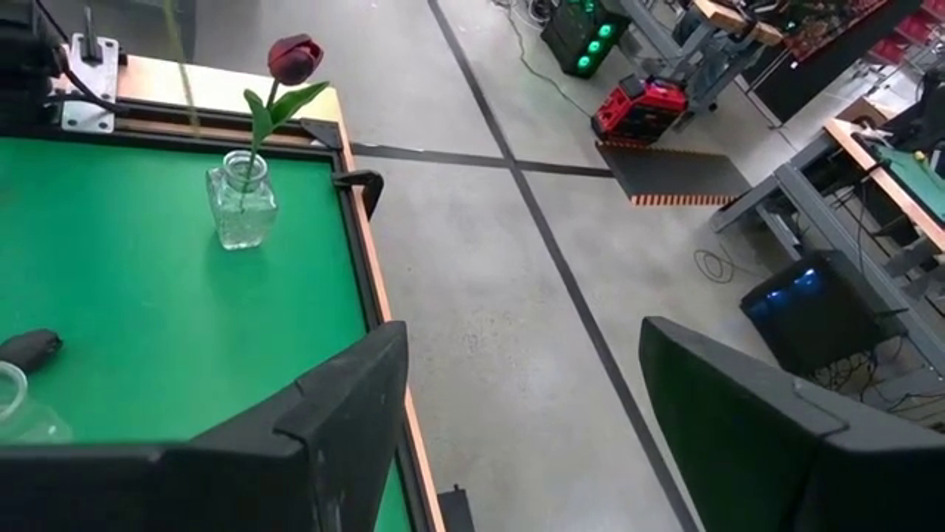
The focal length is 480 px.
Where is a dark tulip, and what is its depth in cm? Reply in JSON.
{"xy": [297, 53], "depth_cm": 39.2}
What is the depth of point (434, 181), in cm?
215.2
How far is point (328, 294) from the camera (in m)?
0.63
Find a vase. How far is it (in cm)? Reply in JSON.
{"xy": [244, 206], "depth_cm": 54.1}
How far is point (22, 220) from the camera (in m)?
0.52
